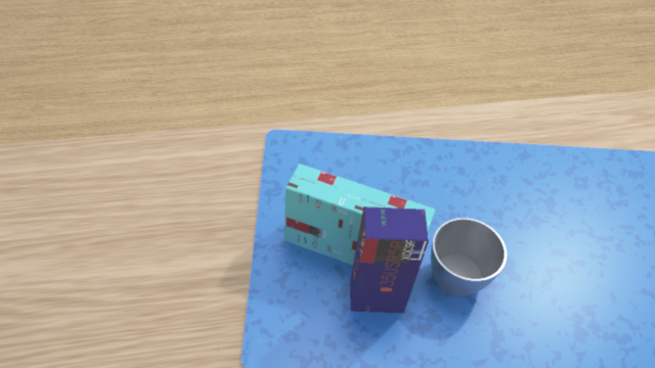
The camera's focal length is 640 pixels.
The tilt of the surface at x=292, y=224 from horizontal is 90 deg.
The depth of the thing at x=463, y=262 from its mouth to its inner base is 0.04 meters.
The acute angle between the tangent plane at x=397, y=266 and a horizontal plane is 90 deg.
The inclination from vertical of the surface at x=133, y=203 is 90 deg.
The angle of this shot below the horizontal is 52 deg.
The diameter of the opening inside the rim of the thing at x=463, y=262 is 0.05 meters.
